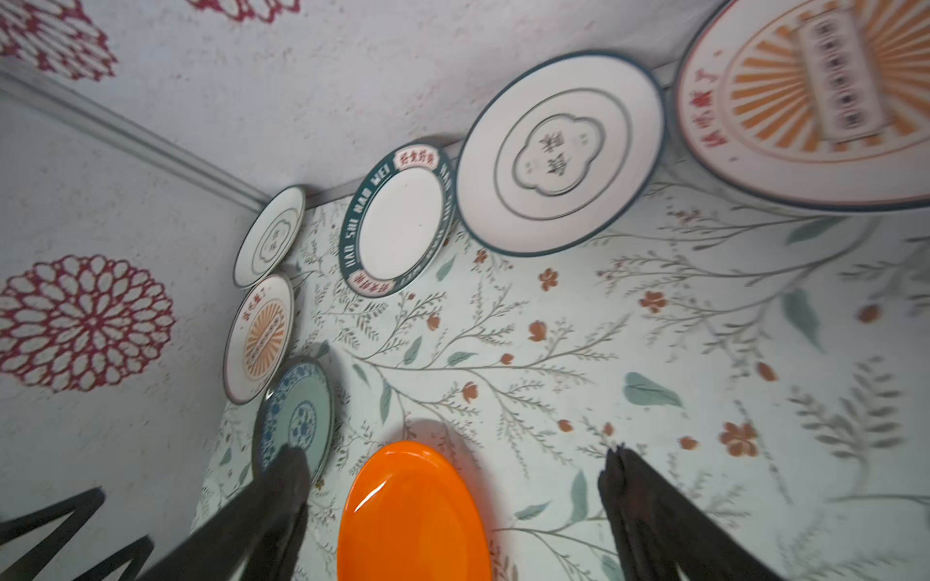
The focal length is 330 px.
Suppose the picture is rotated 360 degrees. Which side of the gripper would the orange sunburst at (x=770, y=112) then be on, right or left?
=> Right.
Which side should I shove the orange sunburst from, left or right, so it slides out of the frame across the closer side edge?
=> Left.
